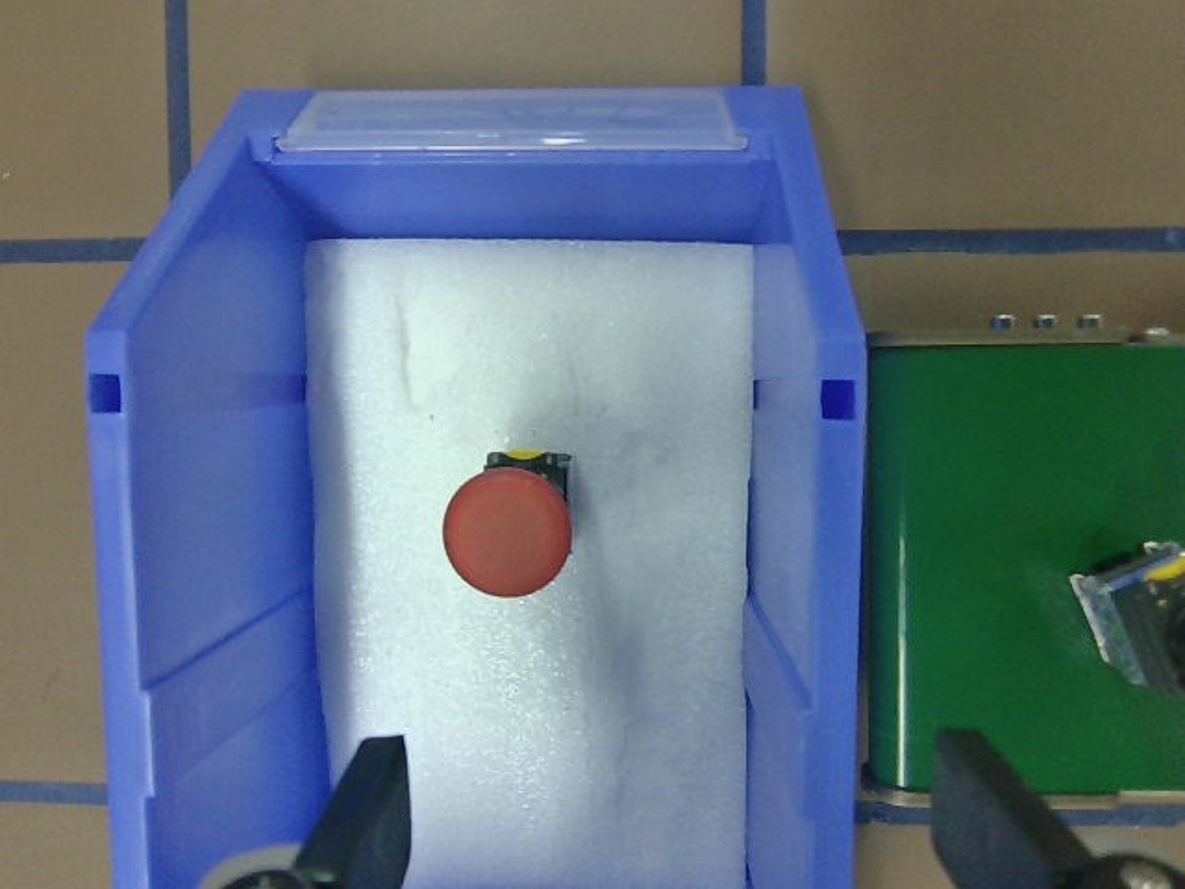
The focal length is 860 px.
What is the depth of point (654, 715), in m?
0.33
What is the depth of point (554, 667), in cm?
33.2
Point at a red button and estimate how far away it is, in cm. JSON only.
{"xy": [508, 523], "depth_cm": 25.1}
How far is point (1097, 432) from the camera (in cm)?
28.0
